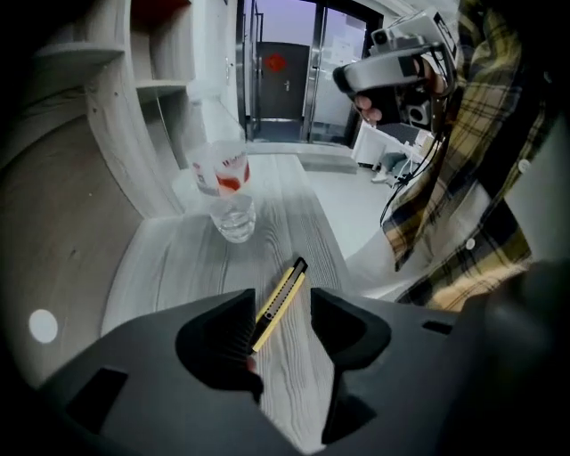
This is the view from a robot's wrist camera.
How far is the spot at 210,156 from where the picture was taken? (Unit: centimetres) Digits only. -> 11.3
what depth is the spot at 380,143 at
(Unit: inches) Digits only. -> 51.7
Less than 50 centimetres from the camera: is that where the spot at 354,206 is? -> no
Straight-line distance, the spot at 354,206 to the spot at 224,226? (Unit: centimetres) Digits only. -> 131.4
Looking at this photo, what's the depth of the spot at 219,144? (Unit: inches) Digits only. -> 4.4
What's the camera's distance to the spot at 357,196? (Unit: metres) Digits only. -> 1.329
